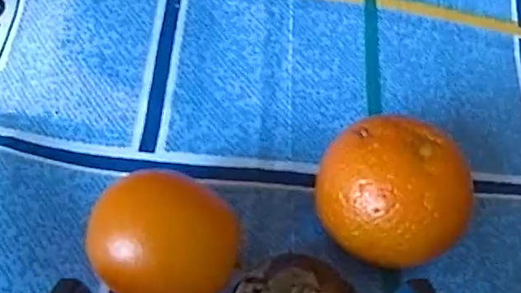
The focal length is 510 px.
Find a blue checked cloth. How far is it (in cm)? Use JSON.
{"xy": [207, 5], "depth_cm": 18.9}
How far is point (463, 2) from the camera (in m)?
0.205
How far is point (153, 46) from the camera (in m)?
0.179
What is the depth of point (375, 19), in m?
0.195
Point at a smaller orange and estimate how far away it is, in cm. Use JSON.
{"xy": [162, 237], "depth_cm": 11.7}
